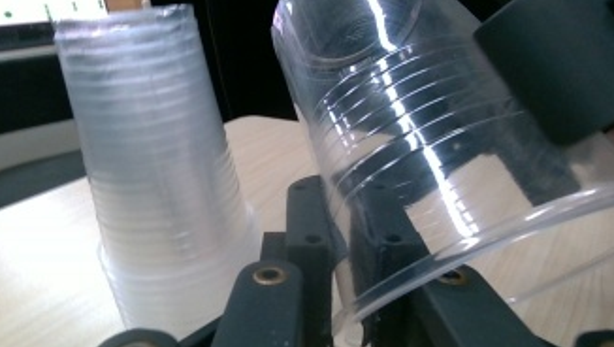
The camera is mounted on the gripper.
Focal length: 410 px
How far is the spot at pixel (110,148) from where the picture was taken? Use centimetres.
14.3 centimetres
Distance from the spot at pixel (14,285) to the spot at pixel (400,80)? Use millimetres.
347 millimetres
